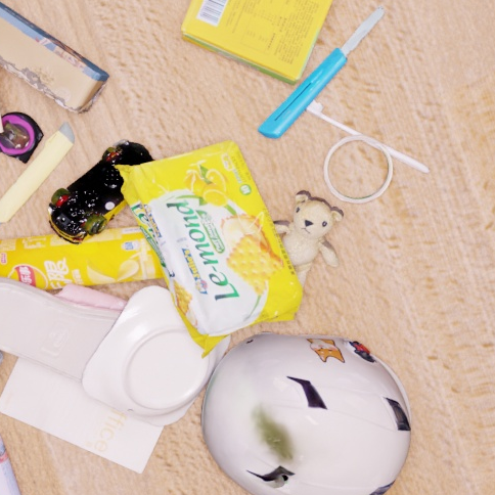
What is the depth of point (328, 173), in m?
1.17
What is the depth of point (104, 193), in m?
1.12
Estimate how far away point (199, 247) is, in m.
1.08
